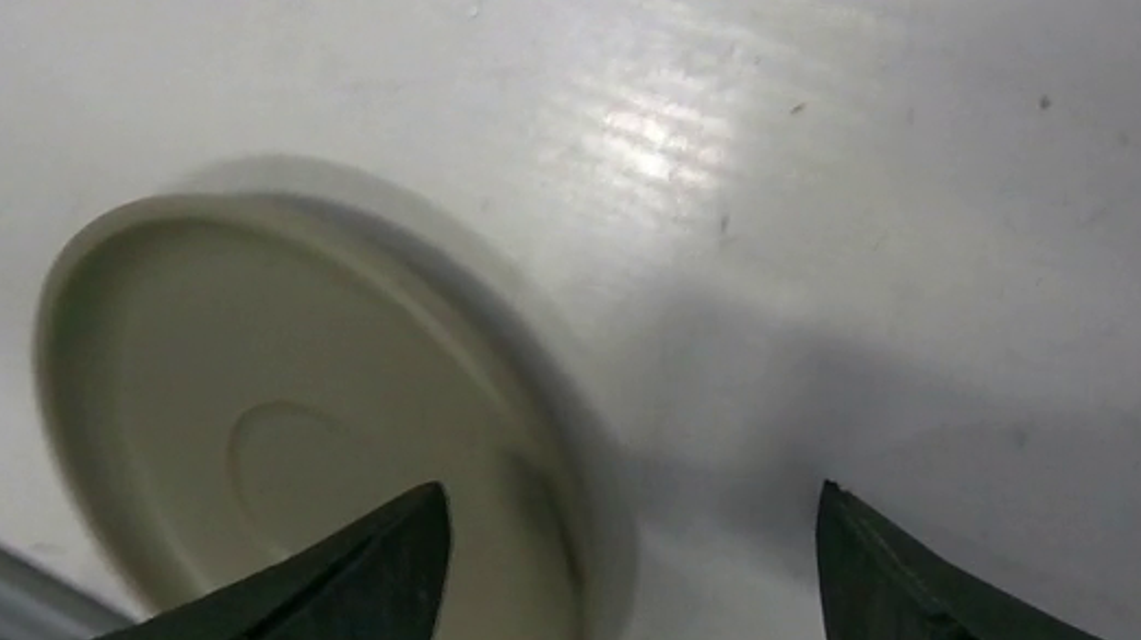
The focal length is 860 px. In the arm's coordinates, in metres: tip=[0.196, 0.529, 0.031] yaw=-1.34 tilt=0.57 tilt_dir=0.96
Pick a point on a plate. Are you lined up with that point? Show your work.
Plate: at (293, 464)
Where the gripper would land: (658, 476)
Error right in the picture ≈ -0.085 m
Error up in the picture ≈ -0.014 m
Picture right, in the arm's axes = (cos(yaw), sin(yaw)) = (cos(-1.34), sin(-1.34)) = (0.229, -0.973)
Picture up, in the arm's axes = (-sin(yaw), cos(yaw)) = (0.973, 0.229)
Move = error right * picture right + error up * picture up = -0.085 * (0.229, -0.973) + (-0.014) * (0.973, 0.229) = (-0.033, 0.079) m
Goal = tip + move = (0.196, 0.529) + (-0.033, 0.079) = (0.163, 0.608) m
Length of the move = sqrt((-0.033)^2 + 0.079^2) = 0.086 m
Lined up (within 0.02 m)? 0.086 >= 0.02, so no
